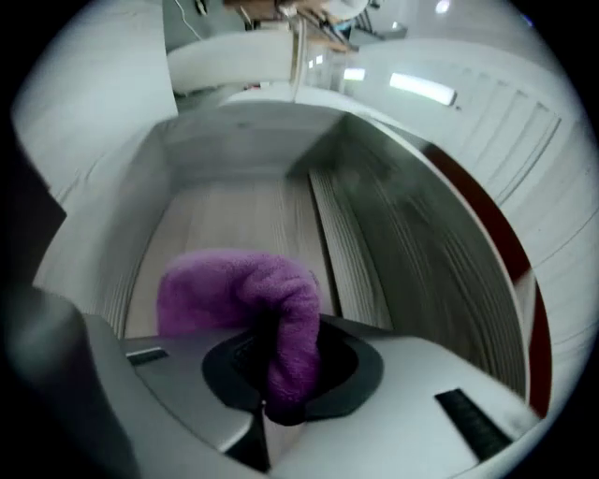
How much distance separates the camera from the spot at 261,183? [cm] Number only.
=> 23.6
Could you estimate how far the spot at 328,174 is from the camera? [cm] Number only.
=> 25.1
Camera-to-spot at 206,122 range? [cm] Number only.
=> 17.0
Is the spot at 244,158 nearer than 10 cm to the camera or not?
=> nope
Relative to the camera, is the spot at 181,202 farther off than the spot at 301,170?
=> nope
